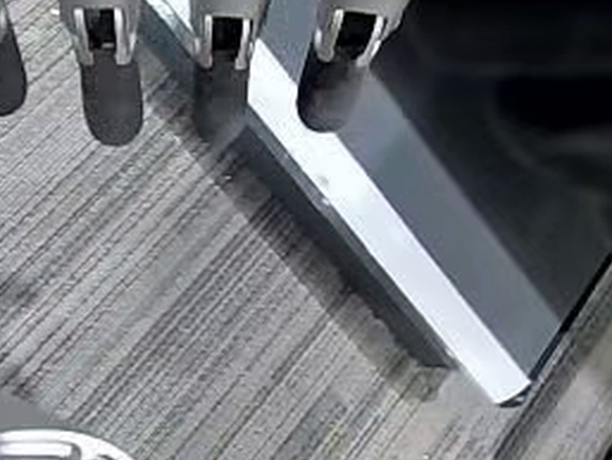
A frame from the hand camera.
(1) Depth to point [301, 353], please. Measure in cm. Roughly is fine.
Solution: Roughly 68 cm from the viewpoint.
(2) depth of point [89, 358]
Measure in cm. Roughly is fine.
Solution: 58 cm from the camera.
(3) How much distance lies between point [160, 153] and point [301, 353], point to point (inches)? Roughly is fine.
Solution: Just about 9 in.
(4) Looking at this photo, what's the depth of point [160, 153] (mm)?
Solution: It's about 620 mm away.
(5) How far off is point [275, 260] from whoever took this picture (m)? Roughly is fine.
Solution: 0.67 m.
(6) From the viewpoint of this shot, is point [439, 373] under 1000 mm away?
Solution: yes
